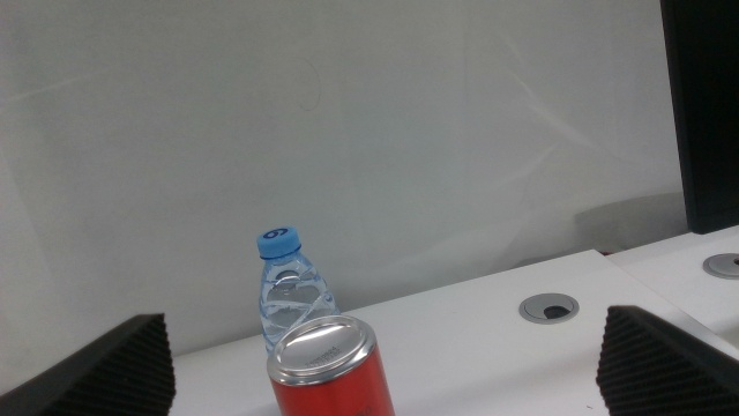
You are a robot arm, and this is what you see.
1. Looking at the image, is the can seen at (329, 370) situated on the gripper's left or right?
Left.
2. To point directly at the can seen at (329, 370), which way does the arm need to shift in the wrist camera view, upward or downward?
Down.
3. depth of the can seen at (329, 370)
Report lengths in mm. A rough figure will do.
288 millimetres.
